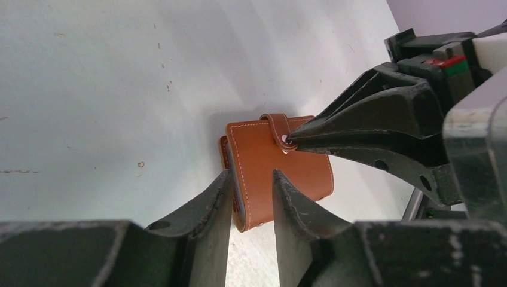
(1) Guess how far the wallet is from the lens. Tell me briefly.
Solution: About 7.6 in.
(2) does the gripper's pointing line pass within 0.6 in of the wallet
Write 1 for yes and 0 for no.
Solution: 0
